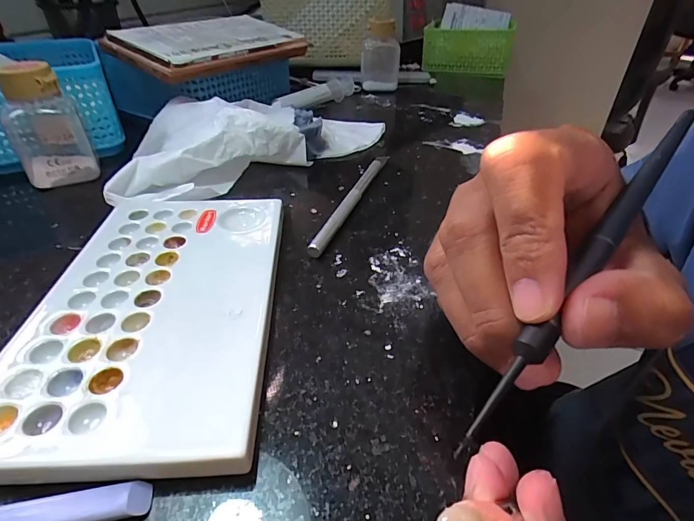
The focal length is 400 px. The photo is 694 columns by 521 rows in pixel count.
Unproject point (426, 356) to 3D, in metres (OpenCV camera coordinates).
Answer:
(0.032, 0.038, 0.160)

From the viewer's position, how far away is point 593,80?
1095mm

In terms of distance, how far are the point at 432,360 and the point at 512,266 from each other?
6.3 cm

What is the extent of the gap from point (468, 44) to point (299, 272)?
55.1 cm

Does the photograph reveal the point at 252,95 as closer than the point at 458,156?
No

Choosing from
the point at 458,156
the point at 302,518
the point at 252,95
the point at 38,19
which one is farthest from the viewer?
the point at 38,19

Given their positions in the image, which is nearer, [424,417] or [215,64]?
[424,417]

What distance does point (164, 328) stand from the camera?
0.510 feet

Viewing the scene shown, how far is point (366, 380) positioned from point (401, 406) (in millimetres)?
16

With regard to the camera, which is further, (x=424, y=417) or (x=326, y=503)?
(x=424, y=417)

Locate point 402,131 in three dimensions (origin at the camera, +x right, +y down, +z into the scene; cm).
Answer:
(5.1, -11.9, 36.6)

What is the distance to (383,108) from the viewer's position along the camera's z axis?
0.421 meters

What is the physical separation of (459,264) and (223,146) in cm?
19.6

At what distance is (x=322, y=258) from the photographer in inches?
8.27

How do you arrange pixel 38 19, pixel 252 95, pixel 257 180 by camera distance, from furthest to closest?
1. pixel 38 19
2. pixel 252 95
3. pixel 257 180

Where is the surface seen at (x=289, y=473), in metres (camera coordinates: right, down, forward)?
(-0.018, 0.065, 0.123)

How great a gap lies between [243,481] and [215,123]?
0.727ft

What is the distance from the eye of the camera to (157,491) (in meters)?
0.117

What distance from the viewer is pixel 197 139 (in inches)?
10.98

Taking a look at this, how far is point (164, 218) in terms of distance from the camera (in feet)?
0.723

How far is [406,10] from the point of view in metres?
0.667

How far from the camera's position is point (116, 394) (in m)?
0.132

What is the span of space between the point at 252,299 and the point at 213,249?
44mm
